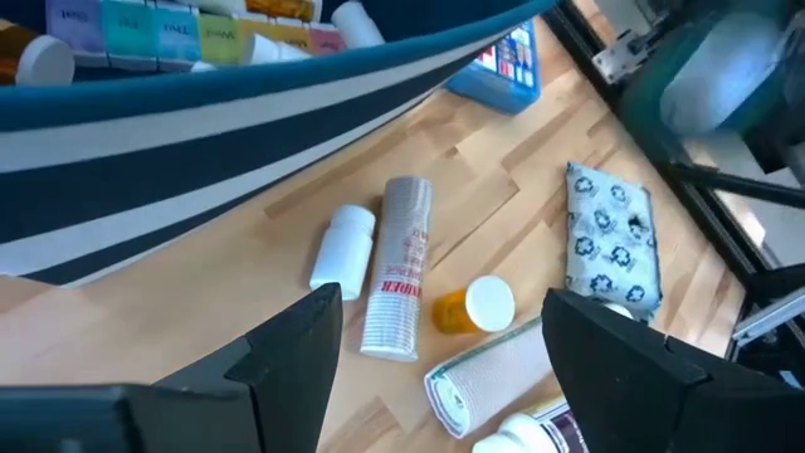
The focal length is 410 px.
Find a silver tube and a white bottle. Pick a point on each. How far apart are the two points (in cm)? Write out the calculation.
Silver tube: pixel (399, 266), depth ≈ 33.6 cm
White bottle: pixel (342, 247), depth ≈ 33.1 cm
Difference across the image ≈ 4.8 cm
Depth difference = 33.6 - 33.1 = 0.5 cm
Straight-line distance = sqrt(difference across the image^2 + depth difference^2) = sqrt(4.8^2 + 0.5^2) = 4.8 cm
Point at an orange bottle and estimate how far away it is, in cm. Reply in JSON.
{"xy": [477, 302], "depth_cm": 32.6}
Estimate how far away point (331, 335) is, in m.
0.093
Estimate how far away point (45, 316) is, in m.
0.254
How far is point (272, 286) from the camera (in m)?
0.322
